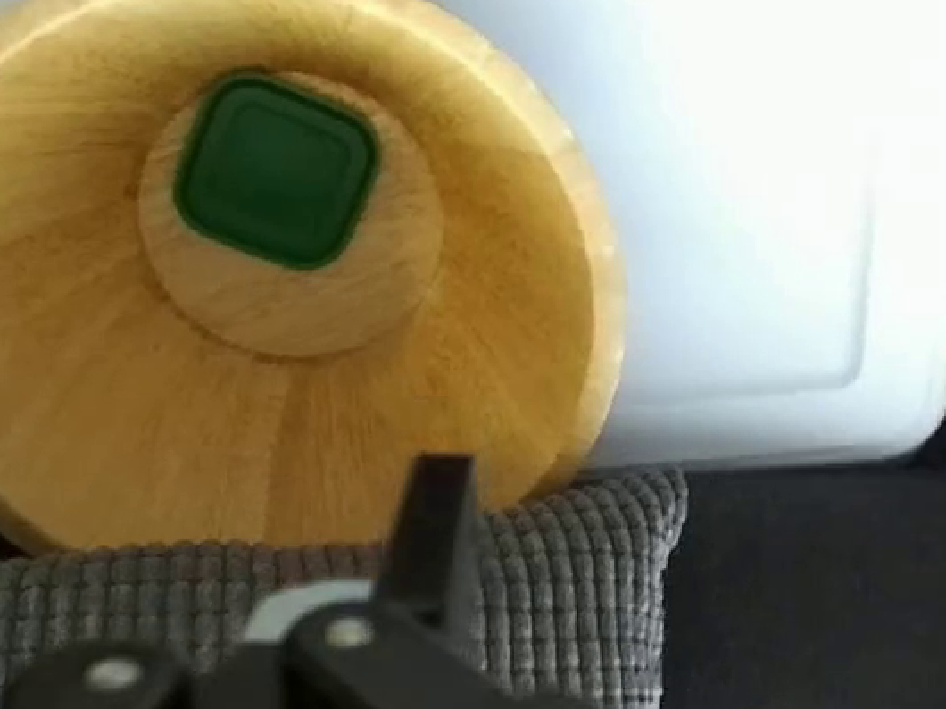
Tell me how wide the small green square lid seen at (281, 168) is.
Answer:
Approximately 0.092 m
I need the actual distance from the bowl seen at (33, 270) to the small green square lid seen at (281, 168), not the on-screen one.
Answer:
Approximately 0.128 m
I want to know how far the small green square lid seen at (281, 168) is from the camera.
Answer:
Approximately 0.660 m
